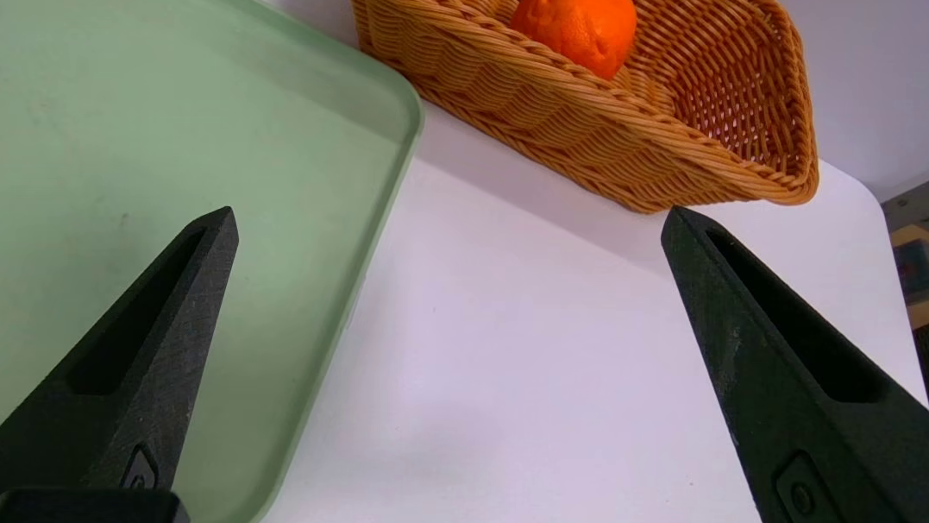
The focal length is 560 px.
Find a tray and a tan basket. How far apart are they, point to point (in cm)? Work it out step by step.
Tray: at (90, 99), depth ≈ 26.9 cm
Tan basket: at (684, 134), depth ≈ 27.5 cm
Gap in the image plane ≈ 29.1 cm
Depth gap = 27.5 - 26.9 = 0.6 cm
Total distance = √(gap in the image plane² + depth gap²) = √(29.1² + 0.6²) = 29.1 cm
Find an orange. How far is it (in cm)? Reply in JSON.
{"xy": [577, 13], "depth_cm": 30.8}
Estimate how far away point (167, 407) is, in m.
0.082
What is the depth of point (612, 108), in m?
0.268
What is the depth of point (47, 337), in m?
0.218
